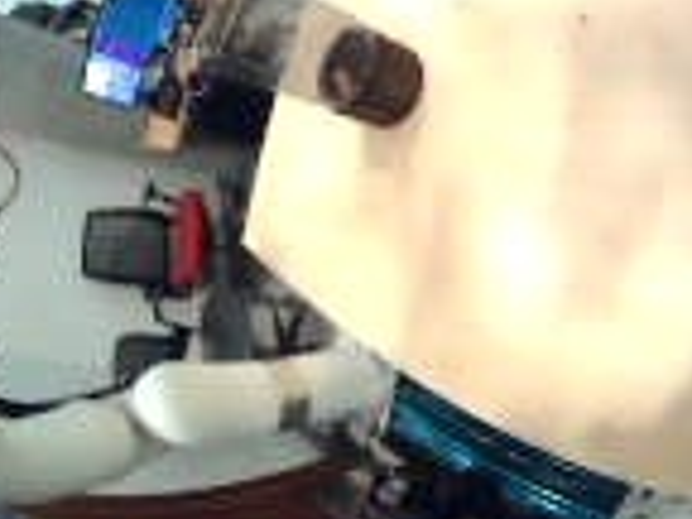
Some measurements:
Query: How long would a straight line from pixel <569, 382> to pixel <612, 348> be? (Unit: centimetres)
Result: 5.1
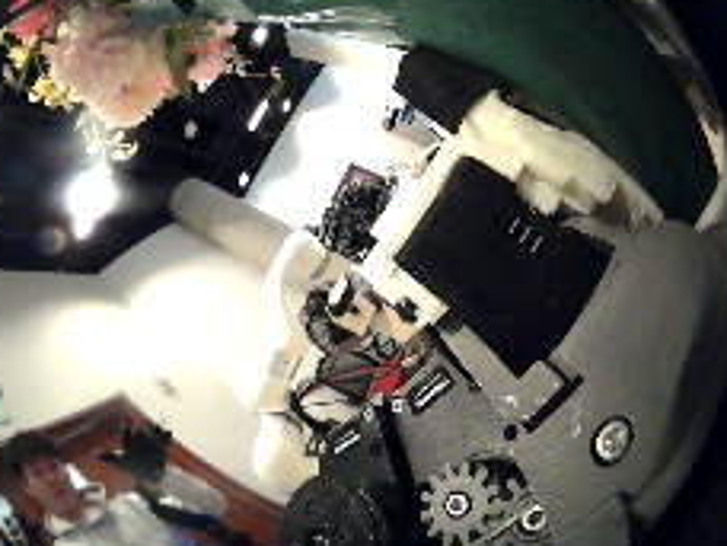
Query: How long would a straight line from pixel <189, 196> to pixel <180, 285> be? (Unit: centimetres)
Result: 130.4
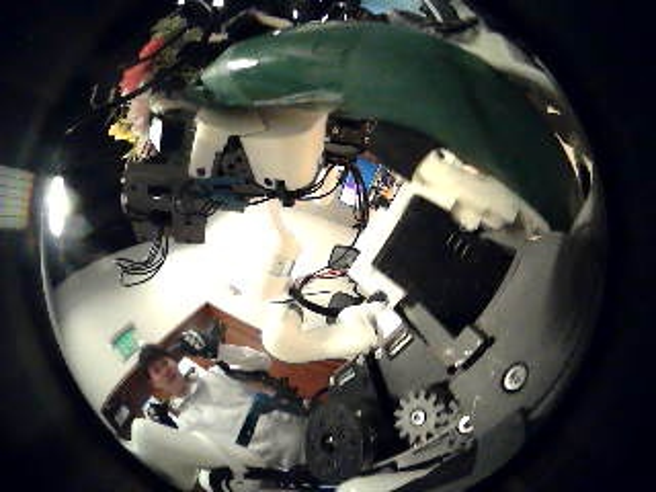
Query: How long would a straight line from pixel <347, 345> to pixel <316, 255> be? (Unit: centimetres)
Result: 202.6
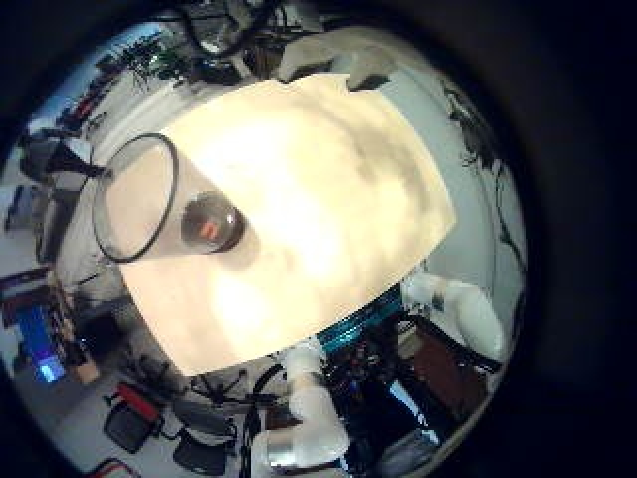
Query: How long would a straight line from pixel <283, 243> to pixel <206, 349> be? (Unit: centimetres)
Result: 35.8
